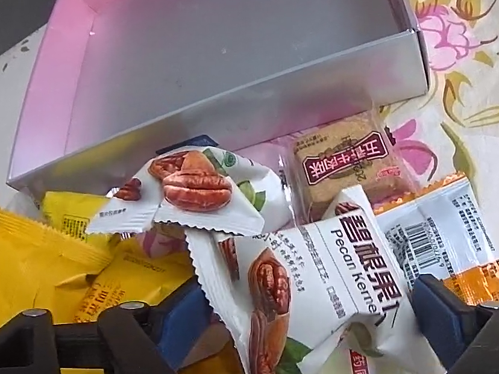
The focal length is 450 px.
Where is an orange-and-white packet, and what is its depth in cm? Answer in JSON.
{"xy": [434, 230], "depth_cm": 17.5}
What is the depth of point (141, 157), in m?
0.223
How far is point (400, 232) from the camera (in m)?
0.181
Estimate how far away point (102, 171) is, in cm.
23.0
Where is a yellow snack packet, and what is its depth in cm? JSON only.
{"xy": [40, 265], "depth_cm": 18.2}
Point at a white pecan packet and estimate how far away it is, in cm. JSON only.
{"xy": [207, 187], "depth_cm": 16.3}
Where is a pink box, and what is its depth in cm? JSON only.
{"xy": [254, 18], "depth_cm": 27.3}
